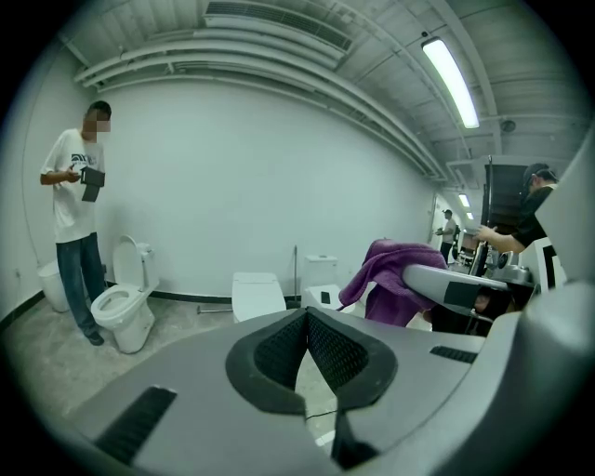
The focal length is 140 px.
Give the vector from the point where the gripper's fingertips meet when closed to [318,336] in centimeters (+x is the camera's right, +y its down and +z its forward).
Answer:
(0.3, 1.6, -2.3)

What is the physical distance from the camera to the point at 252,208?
4.693ft

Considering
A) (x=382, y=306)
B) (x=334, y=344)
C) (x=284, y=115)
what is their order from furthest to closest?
(x=284, y=115) > (x=382, y=306) > (x=334, y=344)

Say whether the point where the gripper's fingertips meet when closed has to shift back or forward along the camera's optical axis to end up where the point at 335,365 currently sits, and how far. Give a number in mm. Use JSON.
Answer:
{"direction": "back", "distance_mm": 43}

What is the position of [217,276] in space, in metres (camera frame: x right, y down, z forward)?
(-0.961, 0.437, 1.422)

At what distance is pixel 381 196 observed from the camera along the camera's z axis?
80.85 inches

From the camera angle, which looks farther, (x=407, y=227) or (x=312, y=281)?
(x=407, y=227)

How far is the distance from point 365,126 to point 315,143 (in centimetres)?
81.5

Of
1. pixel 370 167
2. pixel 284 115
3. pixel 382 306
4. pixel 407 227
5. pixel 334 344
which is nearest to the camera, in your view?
pixel 334 344

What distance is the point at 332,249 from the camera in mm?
1884

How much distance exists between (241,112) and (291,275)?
1.989m

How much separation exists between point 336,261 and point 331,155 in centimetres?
130.7

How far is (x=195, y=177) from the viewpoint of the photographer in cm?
115.3

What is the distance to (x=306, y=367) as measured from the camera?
0.935 metres

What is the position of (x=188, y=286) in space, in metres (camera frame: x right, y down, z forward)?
(-1.305, 0.560, 1.309)

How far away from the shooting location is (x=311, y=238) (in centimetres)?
174.3

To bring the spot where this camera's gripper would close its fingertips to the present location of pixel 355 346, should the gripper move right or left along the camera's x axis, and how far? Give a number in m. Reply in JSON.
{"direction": "right", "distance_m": 0.018}

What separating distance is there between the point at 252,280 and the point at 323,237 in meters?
1.016

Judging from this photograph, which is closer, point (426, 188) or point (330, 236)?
point (330, 236)

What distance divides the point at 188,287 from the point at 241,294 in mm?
894

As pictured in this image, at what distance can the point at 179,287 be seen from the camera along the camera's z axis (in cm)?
127.2

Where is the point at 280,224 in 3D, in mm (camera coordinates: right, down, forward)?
(-248, -153, 1573)

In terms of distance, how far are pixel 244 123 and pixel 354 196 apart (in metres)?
1.635

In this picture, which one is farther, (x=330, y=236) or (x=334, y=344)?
(x=330, y=236)

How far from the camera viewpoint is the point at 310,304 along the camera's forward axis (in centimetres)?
130.6

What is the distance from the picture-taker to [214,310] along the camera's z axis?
1.322 m

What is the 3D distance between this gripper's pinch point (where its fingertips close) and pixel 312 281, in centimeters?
140.9
